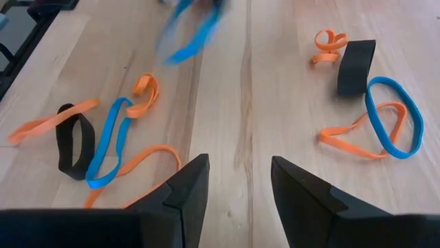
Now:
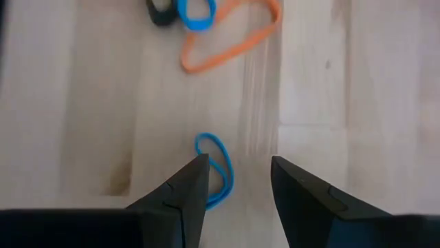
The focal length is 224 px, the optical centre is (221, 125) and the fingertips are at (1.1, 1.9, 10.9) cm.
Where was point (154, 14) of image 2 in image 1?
[65, 168]
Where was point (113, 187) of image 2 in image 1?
out of view
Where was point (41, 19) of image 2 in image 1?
out of view
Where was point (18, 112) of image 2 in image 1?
out of view
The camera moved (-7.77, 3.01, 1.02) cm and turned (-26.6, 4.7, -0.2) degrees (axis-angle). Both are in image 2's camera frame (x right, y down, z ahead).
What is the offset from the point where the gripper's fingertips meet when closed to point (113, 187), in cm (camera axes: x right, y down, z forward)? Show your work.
Same point in image 1: out of view, so can't triangulate
Depth by eye ~ 14.1 cm
Right of the camera = (x - centre x) * depth / focal length = (113 - 221) * 14.1 / 224 = -6.8 cm
Down from the camera = (y - centre y) * depth / focal length = (187 - 125) * 14.1 / 224 = 3.9 cm
From the fingertips = (right, down, depth) - fingertips = (-6.8, 3.9, 14.1) - (1.1, 1.9, 10.9) = (-7.9, 2.0, 3.2) cm
Between the fingers? no
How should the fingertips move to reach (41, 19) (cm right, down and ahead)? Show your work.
Same point in image 1: out of view, so can't triangulate
Depth by eye ~ 14.8 cm
Right of the camera ~ -12.1 cm
Down from the camera ~ -7.1 cm
From the fingertips = (right, down, depth) - fingertips = (-12.1, -7.1, 14.8) - (1.1, 1.9, 10.9) = (-13.2, -9.0, 3.9) cm
Between the fingers? no
